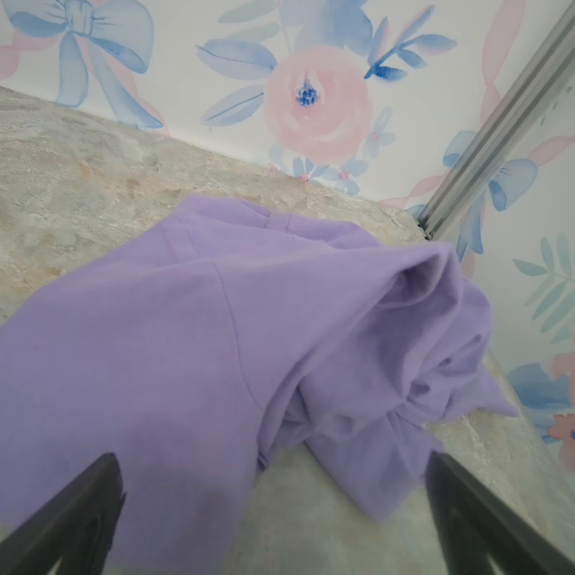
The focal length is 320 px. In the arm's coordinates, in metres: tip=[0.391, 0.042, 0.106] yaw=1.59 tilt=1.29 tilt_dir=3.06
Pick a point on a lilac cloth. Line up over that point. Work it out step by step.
Lilac cloth: at (253, 332)
Going straight down, the gripper lands at: (223, 524)
Error right in the picture ~ -0.009 m, after correcting for the viewing angle (in raw pixels, the point is right of the landing spot)
Error up in the picture ~ 0.044 m
Picture right, in the arm's axes = (cos(yaw), sin(yaw)) = (cos(1.59), sin(1.59)) = (-0.019, 1.000)
Picture up, in the arm's axes = (-sin(yaw), cos(yaw)) = (-1.000, -0.019)
Move = error right * picture right + error up * picture up = -0.009 * (-0.019, 1.000) + 0.044 * (-1.000, -0.019) = (-0.044, -0.010) m
Target = tip + move = (0.391, 0.042) + (-0.044, -0.010) = (0.347, 0.032) m
Length of the move = sqrt((-0.044)**2 + (-0.010)**2) = 0.045 m
Lined up before the move (within 0.02 m)? 0.045 >= 0.02, so no
